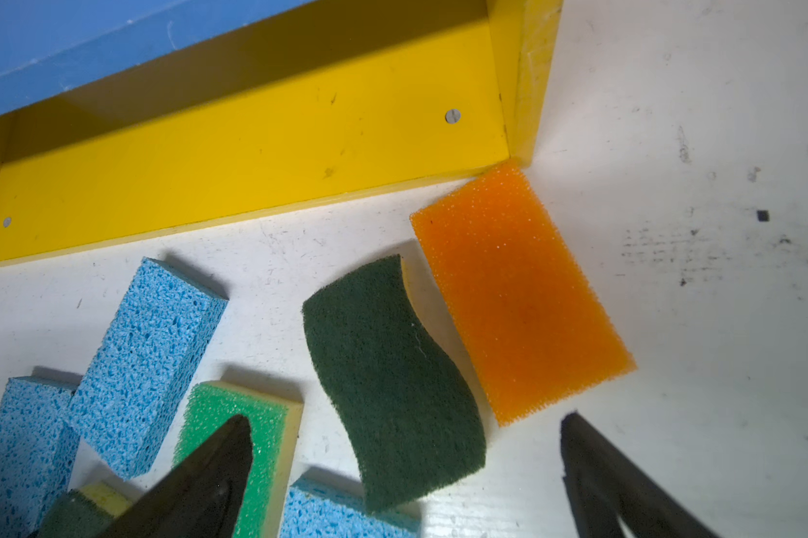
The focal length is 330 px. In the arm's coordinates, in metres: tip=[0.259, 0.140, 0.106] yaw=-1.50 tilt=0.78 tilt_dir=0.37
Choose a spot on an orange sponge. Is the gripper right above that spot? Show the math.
Orange sponge: pixel (545, 346)
Going straight down, the gripper lands at: (444, 391)
Offset right in the image ≈ 0.050 m
Offset up in the image ≈ 0.020 m
Image right, in the arm's axes = (cos(yaw), sin(yaw)) = (cos(-1.50), sin(-1.50)) = (0.071, -0.997)
Image up, in the arm's axes = (-sin(yaw), cos(yaw)) = (0.997, 0.071)
Move = offset right × image right + offset up × image up = 0.050 × (0.071, -0.997) + 0.020 × (0.997, 0.071) = (0.023, -0.048) m
Target = tip + move = (0.259, 0.140) + (0.023, -0.048) = (0.282, 0.092) m
Length of the move = √(0.023² + (-0.048)²) = 0.053 m
Lined up (within 0.02 m)? 0.053 ≥ 0.02, so no
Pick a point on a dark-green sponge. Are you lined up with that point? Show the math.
Dark-green sponge: pixel (396, 388)
Going straight down, the gripper lands at: (444, 391)
Offset right in the image ≈ -0.024 m
Offset up in the image ≈ 0.001 m
Image right, in the arm's axes = (cos(yaw), sin(yaw)) = (cos(-1.50), sin(-1.50)) = (0.071, -0.997)
Image up, in the arm's axes = (-sin(yaw), cos(yaw)) = (0.997, 0.071)
Move = offset right × image right + offset up × image up = -0.024 × (0.071, -0.997) + 0.001 × (0.997, 0.071) = (-0.001, 0.024) m
Target = tip + move = (0.259, 0.140) + (-0.001, 0.024) = (0.258, 0.164) m
Length of the move = √((-0.001)² + 0.024²) = 0.024 m
Lined up (within 0.02 m)? 0.024 ≥ 0.02, so no
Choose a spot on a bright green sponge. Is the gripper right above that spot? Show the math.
Bright green sponge: pixel (218, 401)
Going straight down, the gripper lands at: (444, 391)
Offset right in the image ≈ -0.139 m
Offset up in the image ≈ -0.010 m
Image right, in the arm's axes = (cos(yaw), sin(yaw)) = (cos(-1.50), sin(-1.50)) = (0.071, -0.997)
Image up, in the arm's axes = (-sin(yaw), cos(yaw)) = (0.997, 0.071)
Move = offset right × image right + offset up × image up = -0.139 × (0.071, -0.997) + (-0.010) × (0.997, 0.071) = (-0.020, 0.138) m
Target = tip + move = (0.259, 0.140) + (-0.020, 0.138) = (0.239, 0.278) m
Length of the move = √((-0.020)² + 0.138²) = 0.139 m
Lined up (within 0.02 m)? 0.139 ≥ 0.02, so no
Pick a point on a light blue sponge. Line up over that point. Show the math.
Light blue sponge: pixel (144, 364)
Going straight down, the gripper lands at: (444, 391)
Offset right in the image ≈ -0.210 m
Offset up in the image ≈ 0.008 m
Image right, in the arm's axes = (cos(yaw), sin(yaw)) = (cos(-1.50), sin(-1.50)) = (0.071, -0.997)
Image up, in the arm's axes = (-sin(yaw), cos(yaw)) = (0.997, 0.071)
Move = offset right × image right + offset up × image up = -0.210 × (0.071, -0.997) + 0.008 × (0.997, 0.071) = (-0.007, 0.210) m
Target = tip + move = (0.259, 0.140) + (-0.007, 0.210) = (0.252, 0.350) m
Length of the move = √((-0.007)² + 0.210²) = 0.210 m
Lined up before the move (within 0.02 m)? 0.210 ≥ 0.02, so no
